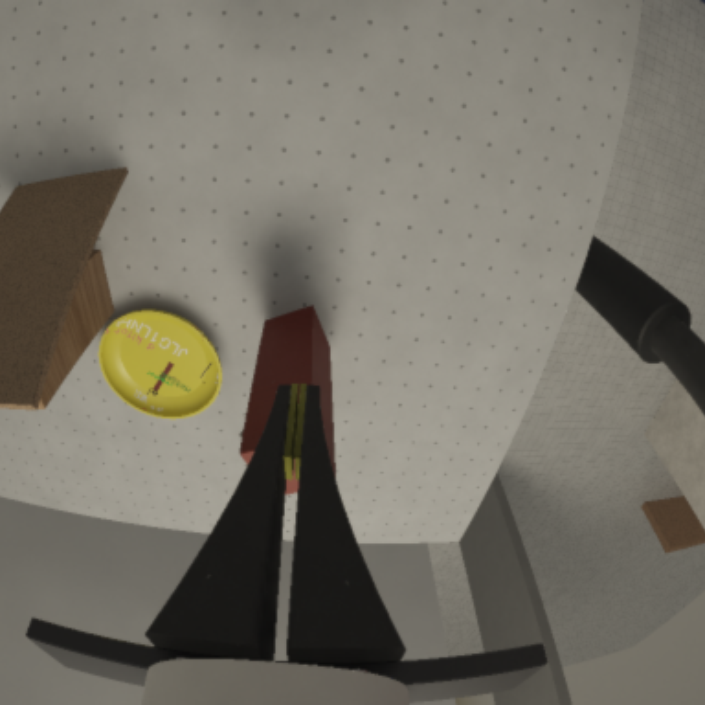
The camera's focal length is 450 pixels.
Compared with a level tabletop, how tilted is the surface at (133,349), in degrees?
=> 0
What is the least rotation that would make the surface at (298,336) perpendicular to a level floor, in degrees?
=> 0
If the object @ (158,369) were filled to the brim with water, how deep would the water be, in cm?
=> 1.7
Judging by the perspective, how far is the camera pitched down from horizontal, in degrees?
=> 56
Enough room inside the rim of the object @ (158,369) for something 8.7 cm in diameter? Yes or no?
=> yes
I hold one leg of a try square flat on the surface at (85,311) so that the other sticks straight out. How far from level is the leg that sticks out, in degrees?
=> 0
